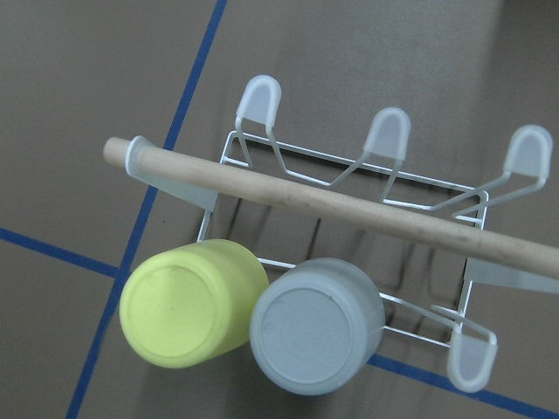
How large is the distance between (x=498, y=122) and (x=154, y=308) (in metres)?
0.323

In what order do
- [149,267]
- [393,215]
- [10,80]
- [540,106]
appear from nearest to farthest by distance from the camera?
1. [393,215]
2. [149,267]
3. [540,106]
4. [10,80]

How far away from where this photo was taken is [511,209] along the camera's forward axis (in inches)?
13.57

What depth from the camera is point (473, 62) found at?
36.4 cm

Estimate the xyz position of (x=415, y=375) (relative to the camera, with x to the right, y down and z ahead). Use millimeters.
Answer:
(111, 138, 333)

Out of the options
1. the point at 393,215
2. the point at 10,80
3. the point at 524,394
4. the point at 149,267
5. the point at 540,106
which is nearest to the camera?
the point at 393,215

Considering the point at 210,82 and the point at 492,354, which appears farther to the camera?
the point at 210,82

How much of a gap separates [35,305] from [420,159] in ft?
1.211

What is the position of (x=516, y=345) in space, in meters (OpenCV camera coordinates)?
(0.194, 0.113, 0.330)

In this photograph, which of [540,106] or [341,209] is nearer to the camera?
[341,209]

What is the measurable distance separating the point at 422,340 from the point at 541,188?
0.542 ft

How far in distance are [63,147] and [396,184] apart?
0.312 meters

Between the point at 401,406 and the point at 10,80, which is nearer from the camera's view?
the point at 401,406

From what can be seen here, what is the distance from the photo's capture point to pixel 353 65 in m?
0.372

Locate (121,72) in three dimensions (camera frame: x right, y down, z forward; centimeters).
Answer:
(-15.3, -13.0, 38.8)

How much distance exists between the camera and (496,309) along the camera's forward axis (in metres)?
0.335

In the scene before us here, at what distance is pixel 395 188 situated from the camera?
1.159 ft

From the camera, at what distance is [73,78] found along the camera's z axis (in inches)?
15.40

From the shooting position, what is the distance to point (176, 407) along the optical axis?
34.4 centimetres

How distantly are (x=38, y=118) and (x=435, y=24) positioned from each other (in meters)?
0.385

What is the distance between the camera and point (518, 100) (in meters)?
0.357

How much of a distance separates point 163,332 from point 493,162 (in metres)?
0.304

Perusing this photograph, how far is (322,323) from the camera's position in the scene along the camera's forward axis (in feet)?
0.629
